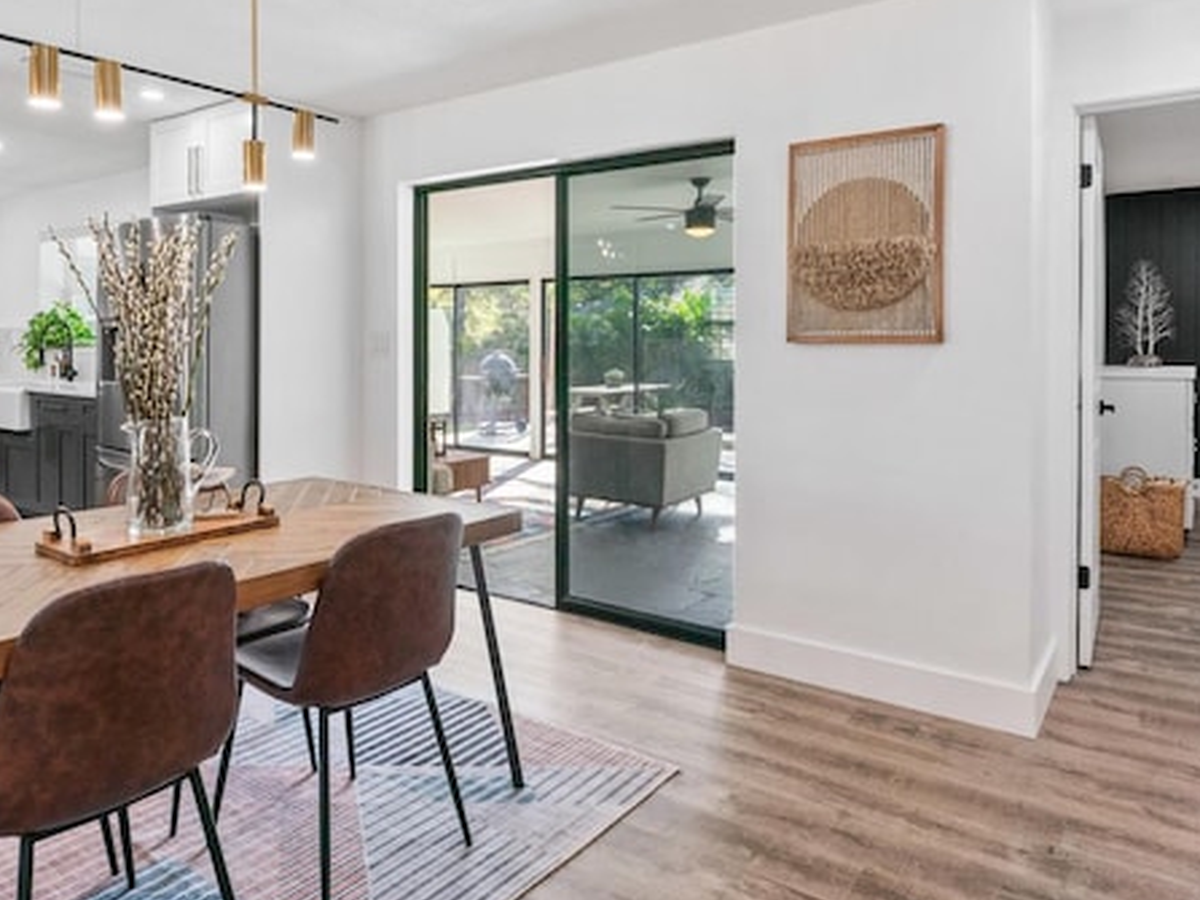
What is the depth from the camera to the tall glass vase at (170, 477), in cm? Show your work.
Edges: (170, 416), (170, 537)
True size across the view ≈ 28.7 cm
Apparent size = 537 - 416 = 121 px
Focal length ≈ 900 px
Depth = focal length · true size / apparent size = 900 · 28.7 / 121 = 213.5 cm
